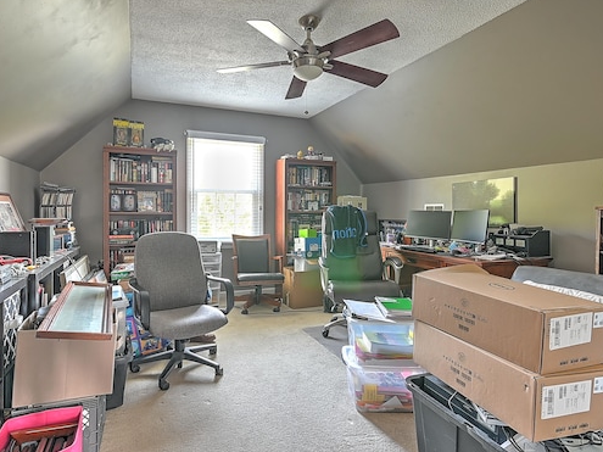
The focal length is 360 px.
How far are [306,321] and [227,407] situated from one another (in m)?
1.79

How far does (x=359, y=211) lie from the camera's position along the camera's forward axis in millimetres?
3517

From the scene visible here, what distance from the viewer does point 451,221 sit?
4055mm

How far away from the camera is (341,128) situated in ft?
16.0

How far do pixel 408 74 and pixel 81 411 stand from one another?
3549 mm

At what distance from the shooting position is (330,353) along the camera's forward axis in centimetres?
300

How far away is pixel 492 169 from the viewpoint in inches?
153

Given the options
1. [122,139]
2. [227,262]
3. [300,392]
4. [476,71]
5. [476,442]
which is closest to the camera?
[476,442]

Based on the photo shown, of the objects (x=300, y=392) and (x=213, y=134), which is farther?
(x=213, y=134)

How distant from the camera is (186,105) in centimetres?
445

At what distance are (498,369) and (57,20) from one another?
2.53 m

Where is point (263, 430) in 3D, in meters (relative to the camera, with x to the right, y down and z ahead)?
(-0.21, 1.11, 1.95)

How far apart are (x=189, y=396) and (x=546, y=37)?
3321 millimetres

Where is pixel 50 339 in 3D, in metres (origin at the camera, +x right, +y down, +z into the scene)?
(-1.13, 0.51, 1.54)

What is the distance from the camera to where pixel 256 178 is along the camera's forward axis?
194 inches

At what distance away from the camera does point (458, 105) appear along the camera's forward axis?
340 cm

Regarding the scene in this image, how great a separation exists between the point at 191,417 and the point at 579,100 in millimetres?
3426

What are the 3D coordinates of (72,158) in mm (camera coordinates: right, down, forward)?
(-2657, -779, 3923)

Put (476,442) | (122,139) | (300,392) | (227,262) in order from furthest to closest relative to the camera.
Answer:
(227,262)
(122,139)
(300,392)
(476,442)

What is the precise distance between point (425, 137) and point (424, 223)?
101cm

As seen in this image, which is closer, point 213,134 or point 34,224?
point 34,224

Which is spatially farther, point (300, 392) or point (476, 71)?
point (476, 71)

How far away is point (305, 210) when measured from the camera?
5.11 metres
